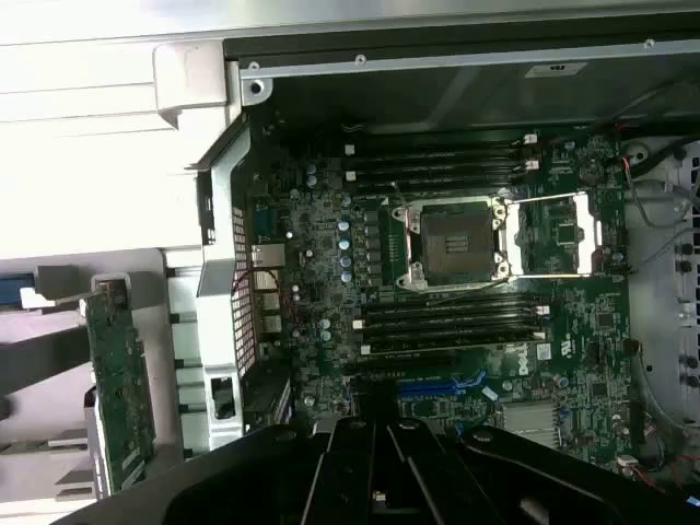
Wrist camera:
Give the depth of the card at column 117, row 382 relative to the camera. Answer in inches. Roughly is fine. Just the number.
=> 12
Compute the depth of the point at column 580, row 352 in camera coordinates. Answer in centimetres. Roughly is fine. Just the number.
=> 36
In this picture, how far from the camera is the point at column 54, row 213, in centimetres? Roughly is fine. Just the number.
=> 37
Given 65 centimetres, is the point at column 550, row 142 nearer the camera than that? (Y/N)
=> Y
